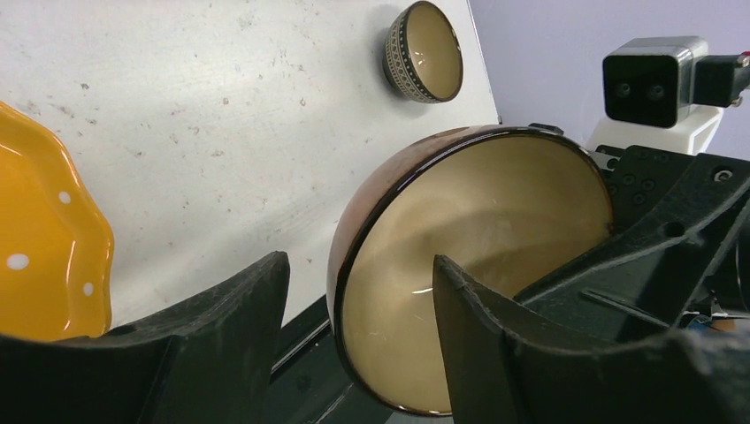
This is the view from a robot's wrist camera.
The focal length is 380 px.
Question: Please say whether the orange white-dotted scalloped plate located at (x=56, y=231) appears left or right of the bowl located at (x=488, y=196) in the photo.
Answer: Left.

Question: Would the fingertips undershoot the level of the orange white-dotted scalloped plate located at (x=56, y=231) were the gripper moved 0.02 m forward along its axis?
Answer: Yes.

